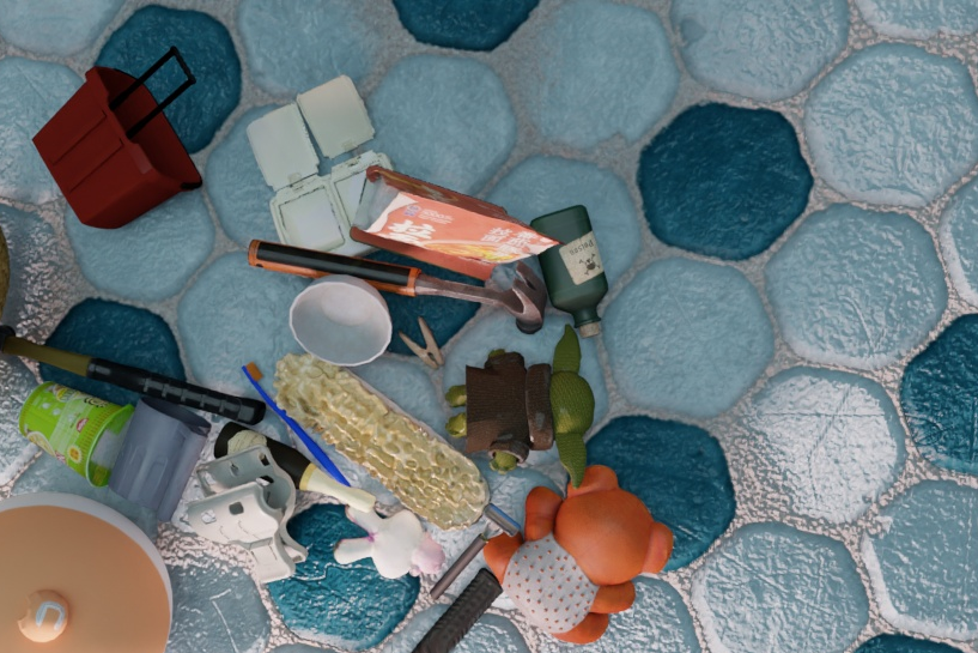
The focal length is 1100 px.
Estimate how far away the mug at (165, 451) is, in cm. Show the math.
Edge pixels: (180, 405), (135, 504)
True size ≈ 11.8 cm
Size in the image = √((180 − 135)² + (504 − 405)²) = 109 px
Depth = focal length × true size ÷ size in the image = 1100 × 11.8 ÷ 109 = 119.1 cm
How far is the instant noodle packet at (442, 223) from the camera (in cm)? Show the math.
Edge pixels: (365, 182), (560, 243)
True size ≈ 19.6 cm
Size in the image = √((560 − 365)² + (243 − 182)²) = 204 px
Depth = focal length × true size ÷ size in the image = 1100 × 19.6 ÷ 204 = 105.7 cm
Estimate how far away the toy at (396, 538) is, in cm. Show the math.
Edge pixels: (334, 549), (445, 555)
True size ≈ 12.1 cm
Size in the image = √((445 − 334)² + (555 − 549)²) = 111 px
Depth = focal length × true size ÷ size in the image = 1100 × 12.1 ÷ 111 = 119.9 cm
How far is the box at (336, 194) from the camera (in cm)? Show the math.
Edge pixels: (298, 95), (370, 250)
True size ≈ 18.4 cm
Size in the image = √((370 − 298)² + (250 − 95)²) = 171 px
Depth = focal length × true size ÷ size in the image = 1100 × 18.4 ÷ 171 = 118.4 cm
